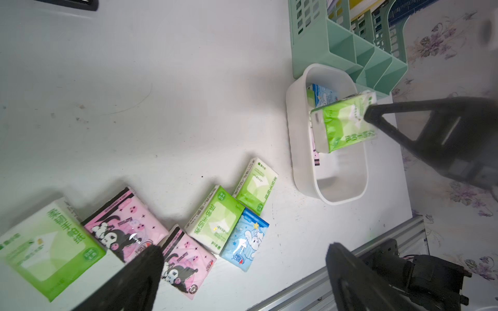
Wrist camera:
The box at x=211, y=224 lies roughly 0.159 m from the fingertips.
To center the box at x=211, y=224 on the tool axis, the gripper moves 0.047 m left and 0.102 m down.
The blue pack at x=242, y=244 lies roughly 0.181 m from the fingertips.
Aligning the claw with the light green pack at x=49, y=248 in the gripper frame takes 0.190 m left and 0.065 m down.
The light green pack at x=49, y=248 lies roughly 0.206 m from the fingertips.
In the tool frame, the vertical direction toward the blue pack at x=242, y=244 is down.
